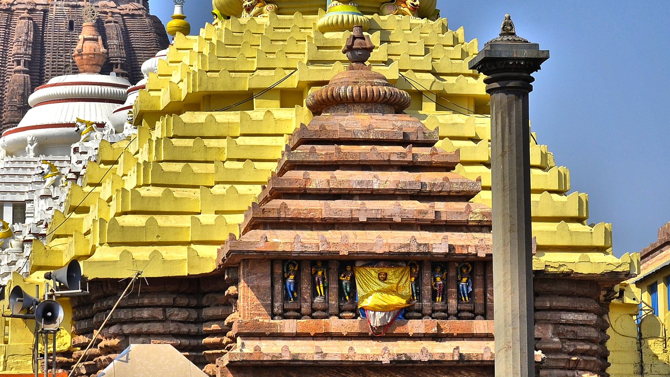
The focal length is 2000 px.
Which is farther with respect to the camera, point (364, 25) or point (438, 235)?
point (364, 25)

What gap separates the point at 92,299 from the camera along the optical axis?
33615mm

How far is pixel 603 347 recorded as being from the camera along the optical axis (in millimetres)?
33944

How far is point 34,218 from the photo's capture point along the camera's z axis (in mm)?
57645

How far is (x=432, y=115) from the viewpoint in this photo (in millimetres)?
35727

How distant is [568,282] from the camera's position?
33.0 meters

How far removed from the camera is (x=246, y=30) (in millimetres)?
37718

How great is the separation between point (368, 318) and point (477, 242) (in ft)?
6.37

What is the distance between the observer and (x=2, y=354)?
35606mm

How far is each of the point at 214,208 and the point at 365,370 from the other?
5547 millimetres

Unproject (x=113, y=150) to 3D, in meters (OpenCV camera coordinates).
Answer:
(-4.34, -0.74, 39.44)

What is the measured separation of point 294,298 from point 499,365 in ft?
14.0

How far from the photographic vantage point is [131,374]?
2554cm

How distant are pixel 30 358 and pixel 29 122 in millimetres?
31934

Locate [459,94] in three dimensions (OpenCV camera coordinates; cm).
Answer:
(229, -174, 3680)

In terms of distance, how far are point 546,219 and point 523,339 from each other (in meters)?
8.52

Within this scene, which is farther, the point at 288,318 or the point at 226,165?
the point at 226,165

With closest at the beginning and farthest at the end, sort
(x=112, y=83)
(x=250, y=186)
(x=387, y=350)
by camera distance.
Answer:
(x=387, y=350) → (x=250, y=186) → (x=112, y=83)

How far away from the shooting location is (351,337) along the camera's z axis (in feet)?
94.2

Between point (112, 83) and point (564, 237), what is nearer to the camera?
point (564, 237)

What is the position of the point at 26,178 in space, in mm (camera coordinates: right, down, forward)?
(-9523, -301, 62234)

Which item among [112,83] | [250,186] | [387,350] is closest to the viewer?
[387,350]

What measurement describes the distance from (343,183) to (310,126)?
5.21ft
